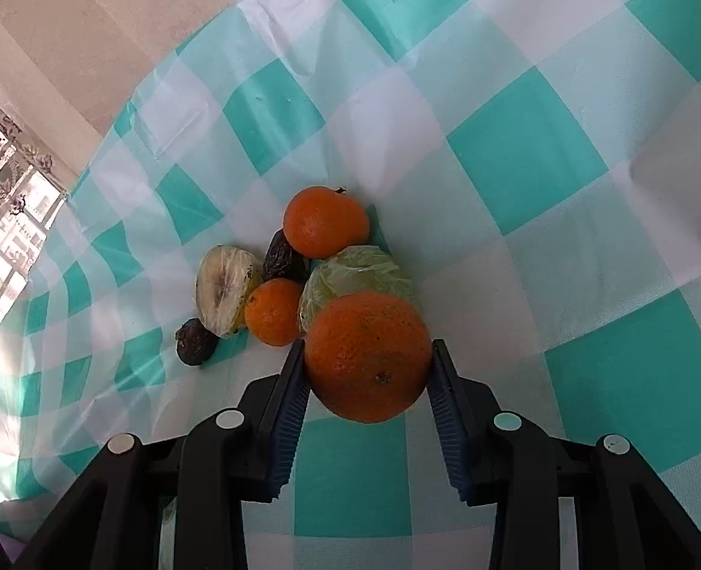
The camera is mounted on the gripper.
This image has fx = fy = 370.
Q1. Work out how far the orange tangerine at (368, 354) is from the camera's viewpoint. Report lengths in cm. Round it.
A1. 10 centimetres.

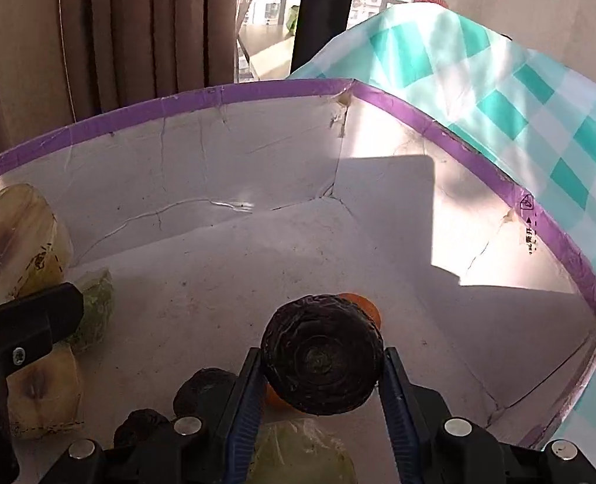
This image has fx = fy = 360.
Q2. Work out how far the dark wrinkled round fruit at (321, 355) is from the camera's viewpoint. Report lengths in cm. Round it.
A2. 11 centimetres.

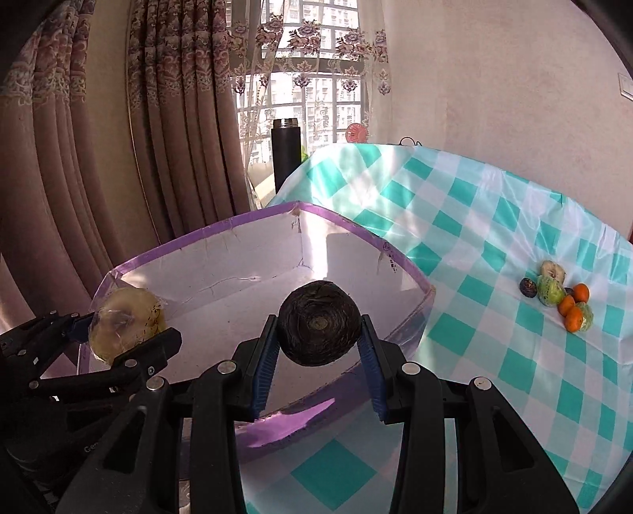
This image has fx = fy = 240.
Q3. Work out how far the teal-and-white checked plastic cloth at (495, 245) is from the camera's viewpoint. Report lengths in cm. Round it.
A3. 40 centimetres.

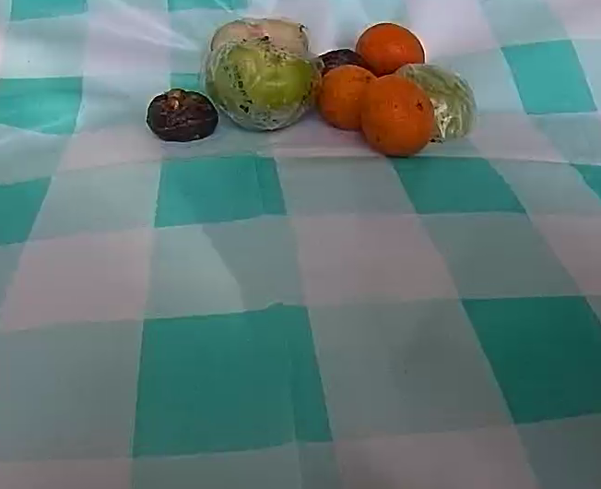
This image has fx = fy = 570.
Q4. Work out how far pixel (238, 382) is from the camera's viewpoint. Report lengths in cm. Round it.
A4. 17 centimetres.

